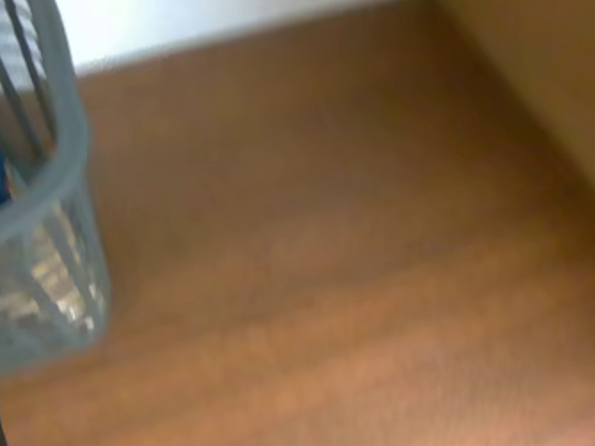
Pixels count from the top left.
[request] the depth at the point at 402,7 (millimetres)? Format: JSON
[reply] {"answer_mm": 854}
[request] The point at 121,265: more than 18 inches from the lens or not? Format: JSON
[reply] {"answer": true}
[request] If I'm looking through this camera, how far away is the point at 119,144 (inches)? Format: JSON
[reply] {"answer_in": 27.6}
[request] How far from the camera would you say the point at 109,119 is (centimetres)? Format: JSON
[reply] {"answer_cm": 72.2}
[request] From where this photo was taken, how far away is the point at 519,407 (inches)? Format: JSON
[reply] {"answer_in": 21.7}
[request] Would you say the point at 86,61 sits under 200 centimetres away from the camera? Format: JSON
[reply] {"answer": true}
